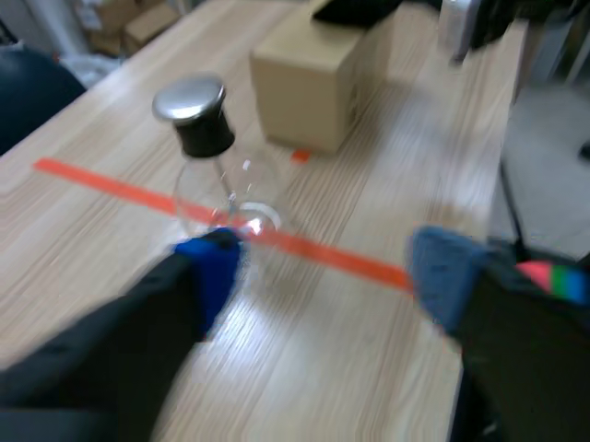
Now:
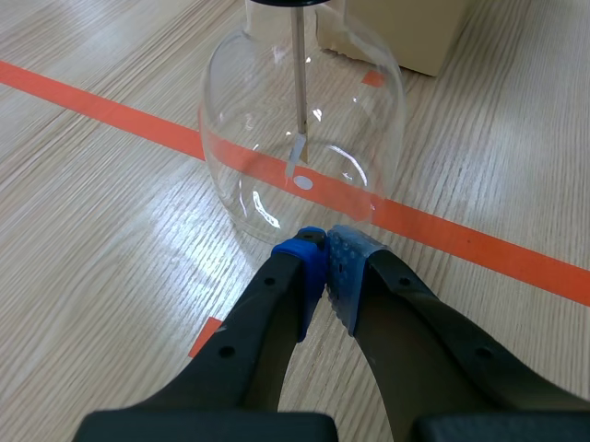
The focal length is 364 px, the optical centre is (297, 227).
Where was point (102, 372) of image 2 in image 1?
hidden
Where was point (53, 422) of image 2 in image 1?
hidden
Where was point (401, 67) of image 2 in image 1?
[314, 149]
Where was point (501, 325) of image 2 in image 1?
[348, 301]
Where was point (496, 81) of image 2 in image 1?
[373, 154]
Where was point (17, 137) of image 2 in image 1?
[78, 212]
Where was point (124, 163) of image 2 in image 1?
[141, 224]
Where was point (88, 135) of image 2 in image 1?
[120, 208]
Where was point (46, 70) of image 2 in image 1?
[92, 168]
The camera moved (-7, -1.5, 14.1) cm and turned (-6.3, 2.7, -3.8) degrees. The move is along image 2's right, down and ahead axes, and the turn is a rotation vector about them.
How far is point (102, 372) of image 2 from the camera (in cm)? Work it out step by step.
In image 1: hidden, so can't triangulate
Depth: about 16.0 cm
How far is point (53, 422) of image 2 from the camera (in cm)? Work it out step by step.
In image 1: hidden, so can't triangulate
Depth: about 15.0 cm
